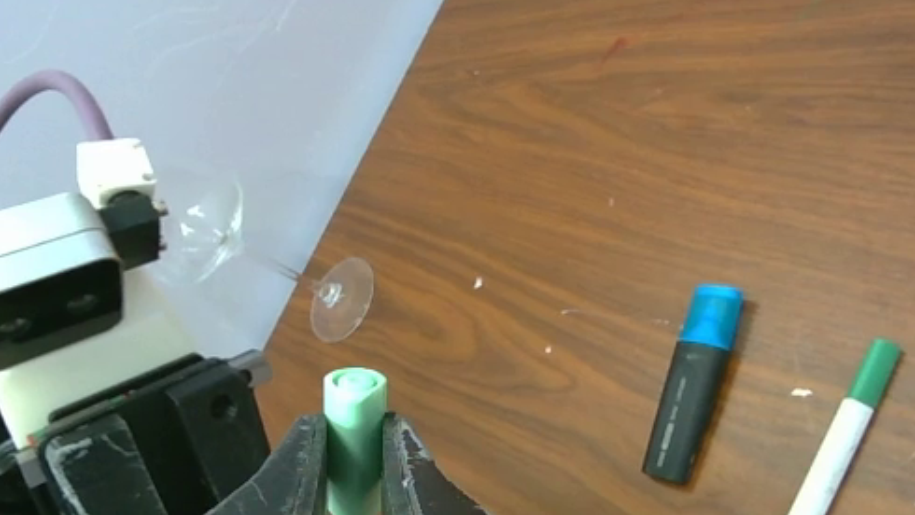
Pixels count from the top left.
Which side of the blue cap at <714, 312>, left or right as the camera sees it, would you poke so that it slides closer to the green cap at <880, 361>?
left
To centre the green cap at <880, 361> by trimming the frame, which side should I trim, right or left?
left
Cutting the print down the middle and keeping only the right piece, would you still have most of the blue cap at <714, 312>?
yes
